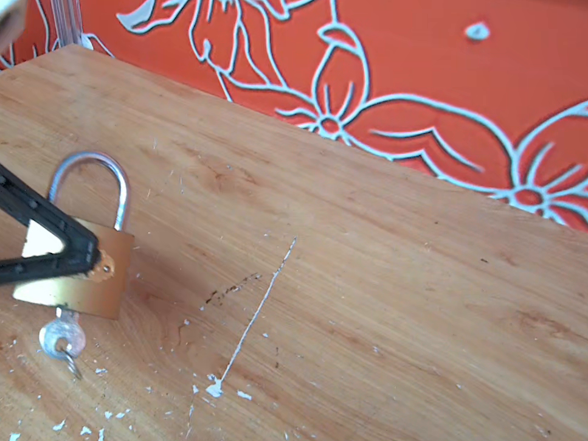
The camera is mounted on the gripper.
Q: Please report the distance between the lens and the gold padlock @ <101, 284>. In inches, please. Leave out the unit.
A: 7
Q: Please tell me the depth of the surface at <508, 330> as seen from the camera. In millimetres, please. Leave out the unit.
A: 378
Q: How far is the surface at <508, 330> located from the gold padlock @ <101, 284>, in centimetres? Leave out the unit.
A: 33
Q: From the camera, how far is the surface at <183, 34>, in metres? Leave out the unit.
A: 0.63
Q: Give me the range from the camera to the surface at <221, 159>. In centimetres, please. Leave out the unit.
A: 49
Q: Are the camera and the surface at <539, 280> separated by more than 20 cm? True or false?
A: true
